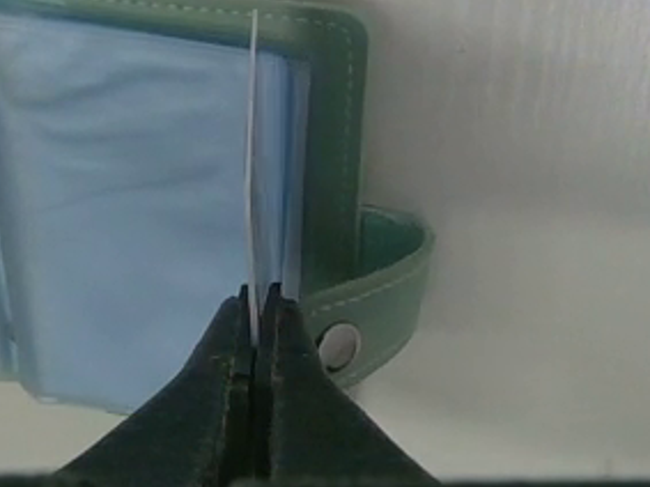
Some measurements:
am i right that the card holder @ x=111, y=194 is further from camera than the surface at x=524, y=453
No.
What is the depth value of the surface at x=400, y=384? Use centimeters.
Around 20.4 centimeters.
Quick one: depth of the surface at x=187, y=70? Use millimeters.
Around 162 millimeters.
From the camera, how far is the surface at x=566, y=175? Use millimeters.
Around 171 millimeters.
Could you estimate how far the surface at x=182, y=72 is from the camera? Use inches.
Around 6.4 inches.
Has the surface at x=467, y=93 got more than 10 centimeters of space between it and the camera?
Yes.
